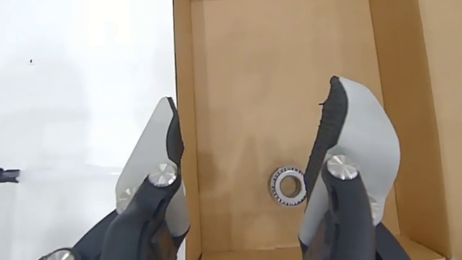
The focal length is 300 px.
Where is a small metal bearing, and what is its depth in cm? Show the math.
Location: (283, 174)
Endpoints: (287, 166), (287, 206)
Apparent span = 206 - 166 = 40 px
Actual span ≈ 3.6 cm
Distance from the camera = focal length · actual span / apparent span = 300 · 3.6 / 40 = 27.0 cm
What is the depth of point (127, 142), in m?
0.296
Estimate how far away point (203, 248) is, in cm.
27.6
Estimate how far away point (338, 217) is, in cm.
7.1
